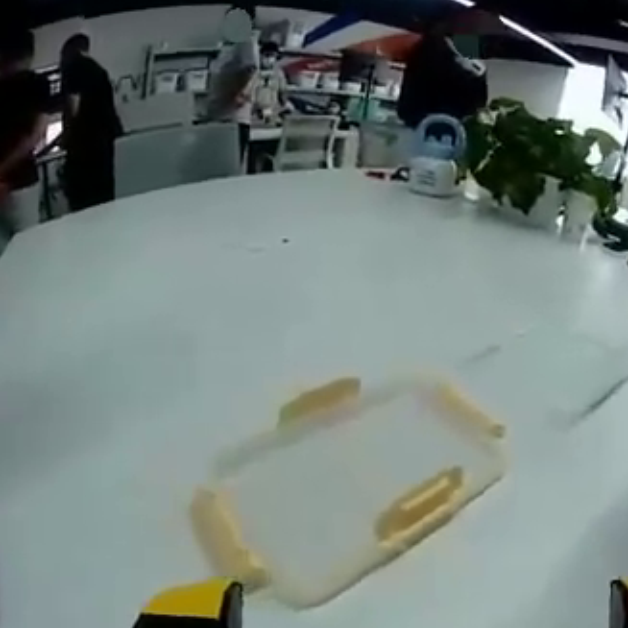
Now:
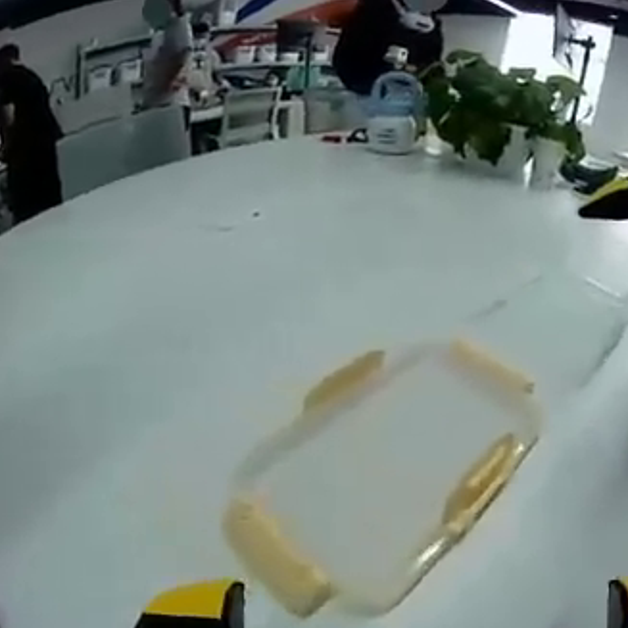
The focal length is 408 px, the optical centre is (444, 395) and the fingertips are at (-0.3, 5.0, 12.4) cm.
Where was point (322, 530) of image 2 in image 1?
[273, 526]
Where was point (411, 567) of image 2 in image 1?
[346, 573]
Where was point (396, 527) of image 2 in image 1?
[341, 536]
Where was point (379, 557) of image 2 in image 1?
[320, 559]
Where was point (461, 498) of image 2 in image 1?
[394, 519]
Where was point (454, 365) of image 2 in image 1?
[433, 404]
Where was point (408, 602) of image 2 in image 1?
[338, 601]
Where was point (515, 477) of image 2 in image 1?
[467, 509]
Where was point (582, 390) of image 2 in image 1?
[554, 440]
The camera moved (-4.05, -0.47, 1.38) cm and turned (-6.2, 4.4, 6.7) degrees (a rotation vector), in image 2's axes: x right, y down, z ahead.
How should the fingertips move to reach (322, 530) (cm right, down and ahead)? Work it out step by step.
In image 1: (273, 526)
Lens distortion: too large to triangulate
Estimated depth ≈ 18.5 cm
Right of the camera ≈ -6.0 cm
Down from the camera ≈ 6.6 cm
Offset = (right, down, depth) - fingertips = (-6.0, 6.6, 18.5) - (-0.3, 5.0, 12.4) = (-5.7, 1.6, 6.1) cm
Would closing now pinch that exact spot? no
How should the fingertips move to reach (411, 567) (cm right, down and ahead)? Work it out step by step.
In image 1: (346, 573)
Lens distortion: too large to triangulate
Estimated depth ≈ 17.9 cm
Right of the camera ≈ -1.5 cm
Down from the camera ≈ 8.1 cm
Offset = (right, down, depth) - fingertips = (-1.5, 8.1, 17.9) - (-0.3, 5.0, 12.4) = (-1.2, 3.1, 5.5) cm
Would closing now pinch that exact spot? no
